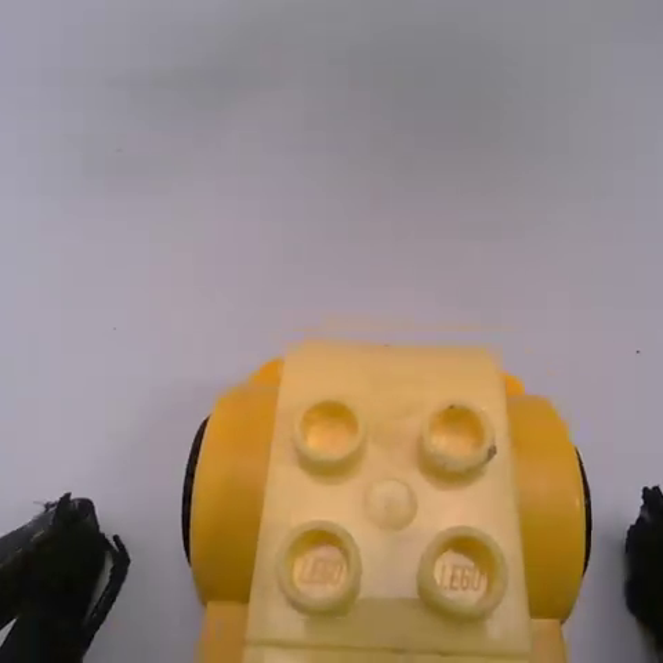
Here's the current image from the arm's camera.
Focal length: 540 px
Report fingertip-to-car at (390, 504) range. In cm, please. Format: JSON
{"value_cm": 3.1}
